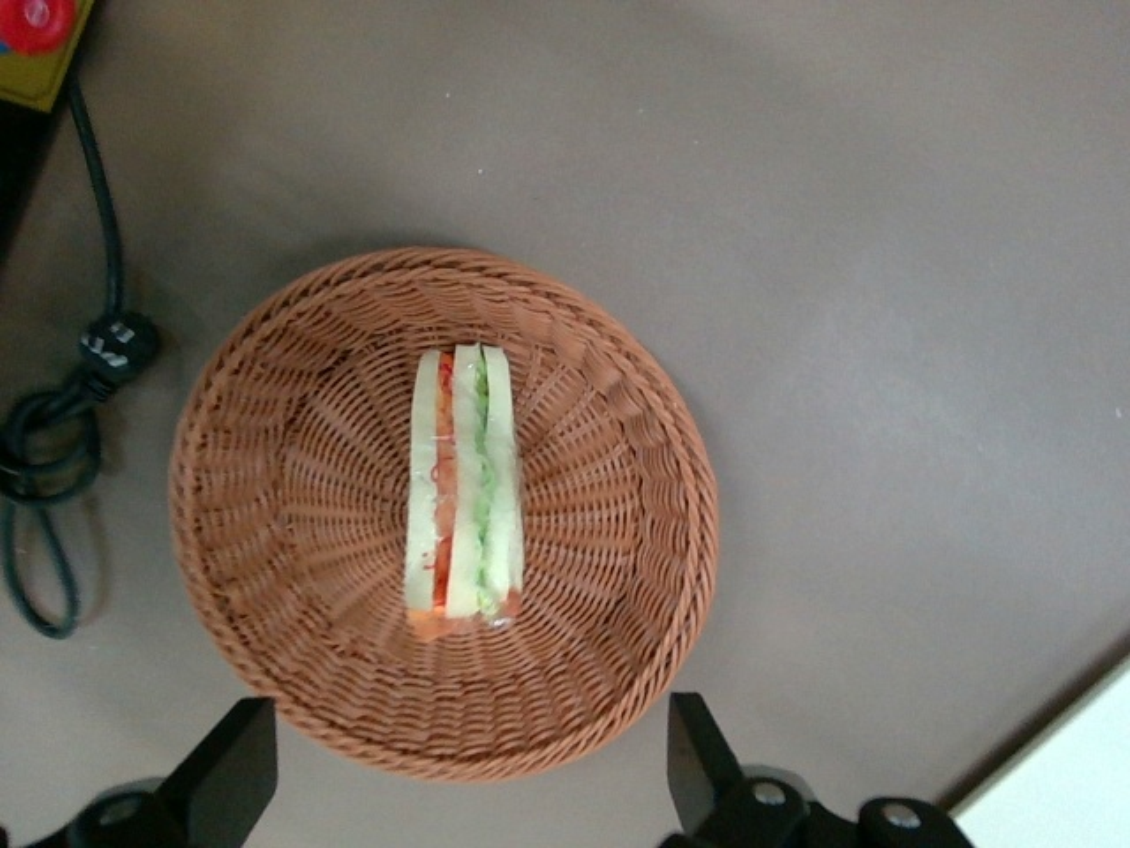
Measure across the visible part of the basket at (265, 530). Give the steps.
True size ≈ 29.0 cm
Edge pixels: (233, 334), (658, 696)
Size in pixels = √((658 - 233)² + (696 - 334)²) = 558 px
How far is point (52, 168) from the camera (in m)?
0.391
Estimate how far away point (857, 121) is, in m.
0.352
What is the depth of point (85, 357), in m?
0.379
